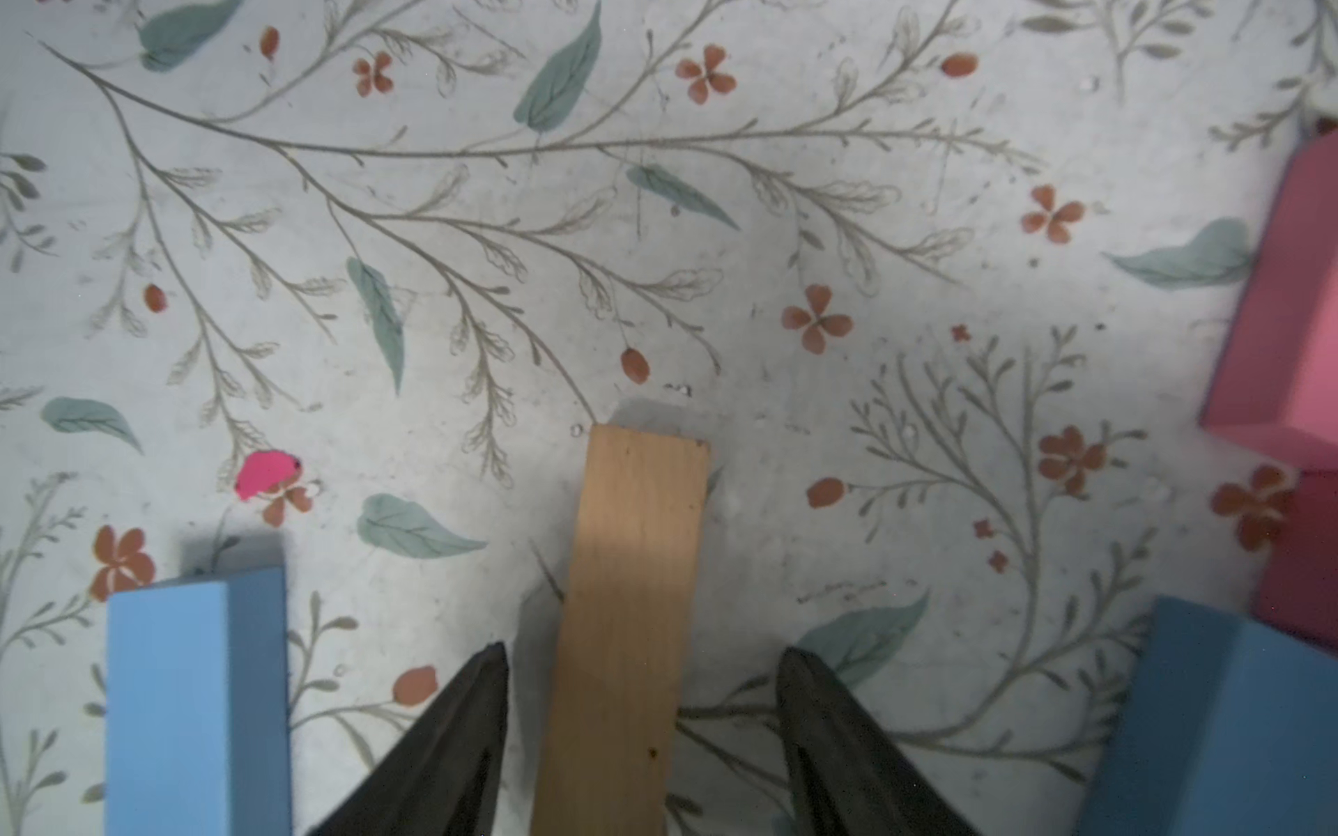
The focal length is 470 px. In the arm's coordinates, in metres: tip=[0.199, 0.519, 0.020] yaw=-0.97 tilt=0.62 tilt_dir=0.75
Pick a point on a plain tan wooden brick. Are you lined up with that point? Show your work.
Plain tan wooden brick: pixel (629, 566)
Going straight down, the gripper lands at: (651, 677)
Error right in the image ~ -0.003 m
Error up in the image ~ 0.022 m
Image right, in the arm's axes = (cos(yaw), sin(yaw)) = (cos(-0.97), sin(-0.97)) = (0.565, -0.825)
Image up, in the arm's axes = (-sin(yaw), cos(yaw)) = (0.825, 0.565)
Move = error right * image right + error up * image up = -0.003 * (0.565, -0.825) + 0.022 * (0.825, 0.565) = (0.016, 0.015) m
New position = tip + move = (0.199, 0.519) + (0.016, 0.015) = (0.215, 0.534) m
Distance to move = sqrt(0.016**2 + 0.015**2) = 0.022 m
Lined up (within 0.02 m)? 0.022 >= 0.02, so no
